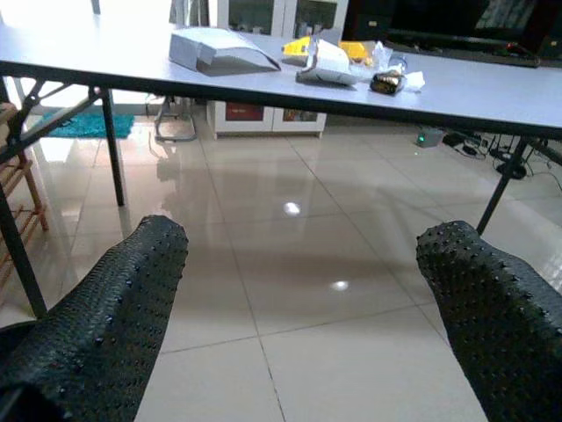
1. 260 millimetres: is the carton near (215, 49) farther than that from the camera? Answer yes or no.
Yes.
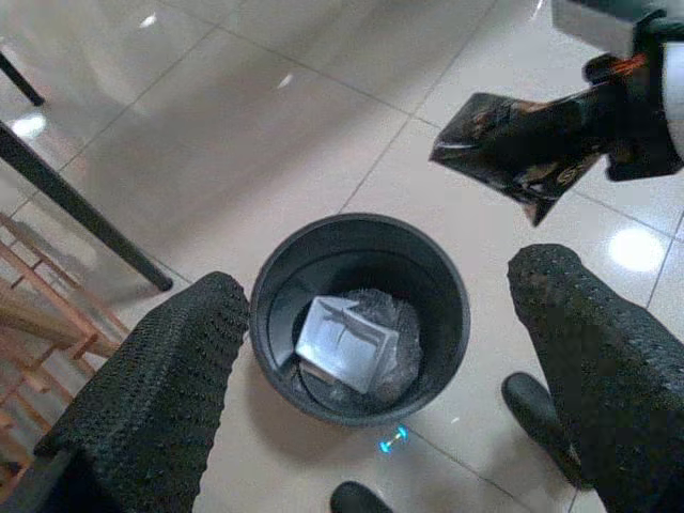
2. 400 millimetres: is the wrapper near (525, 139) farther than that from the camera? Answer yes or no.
No.
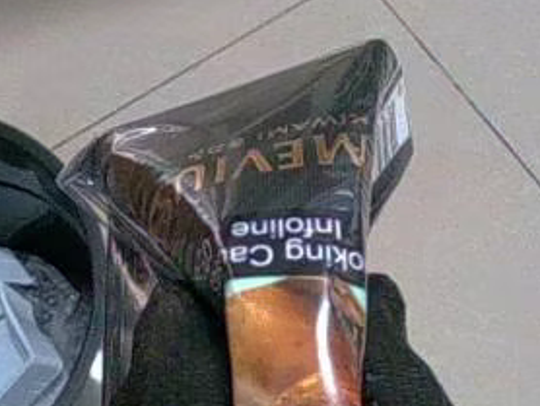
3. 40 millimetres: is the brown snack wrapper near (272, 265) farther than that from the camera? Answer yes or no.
Yes.
